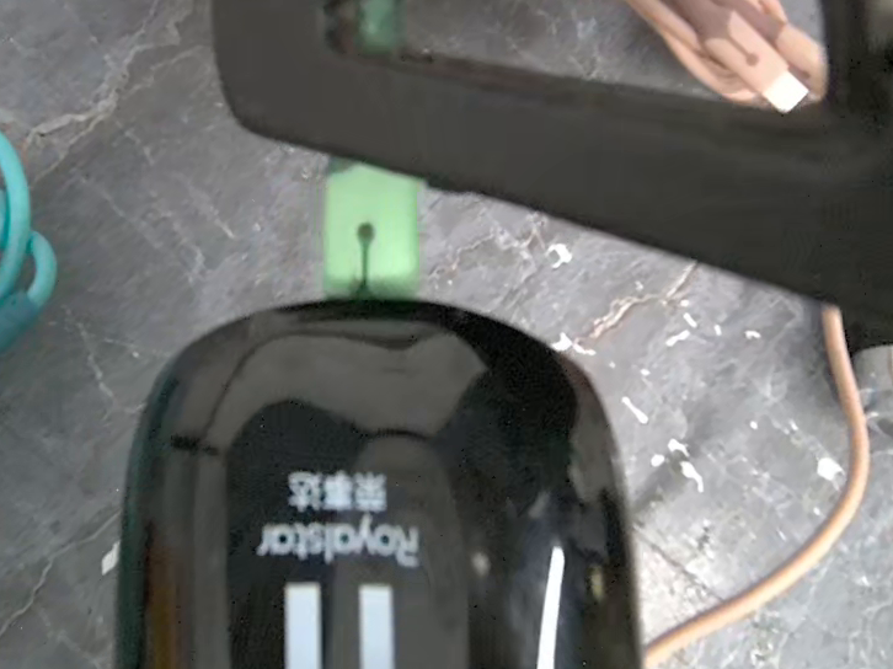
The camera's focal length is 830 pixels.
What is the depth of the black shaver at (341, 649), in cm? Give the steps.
Real span ≈ 5.1 cm
Endpoints: (119, 651), (636, 648)
Span in pixels = sqrt((636 - 119)^2 + (651 - 648)^2) = 517 px
Depth = focal length * real span / span in pixels = 830 * 5.1 / 517 = 8.2 cm
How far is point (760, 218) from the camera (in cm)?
6.3
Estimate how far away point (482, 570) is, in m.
0.077
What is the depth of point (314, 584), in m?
0.076
